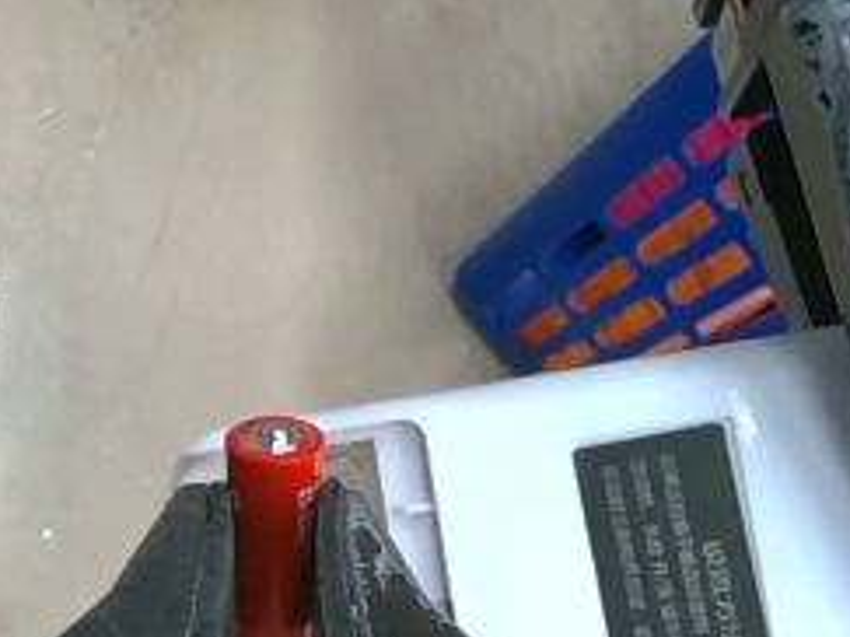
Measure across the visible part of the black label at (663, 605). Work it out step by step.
Physical span ≈ 1.7 cm
Opposite edges: (605, 617), (756, 586)
Span in pixels = √((756 − 605)² + (617 − 586)²) = 154 px
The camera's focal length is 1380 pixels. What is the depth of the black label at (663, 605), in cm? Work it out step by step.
Distance from the camera = focal length × physical span / span in pixels = 1380 × 1.7 / 154 = 15.2 cm
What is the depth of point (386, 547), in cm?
12.1
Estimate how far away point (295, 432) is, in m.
0.136
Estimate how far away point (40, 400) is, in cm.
44.1
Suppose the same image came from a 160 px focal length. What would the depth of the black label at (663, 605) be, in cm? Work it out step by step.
Distance from the camera = focal length × physical span / span in pixels = 160 × 1.7 / 154 = 1.8 cm
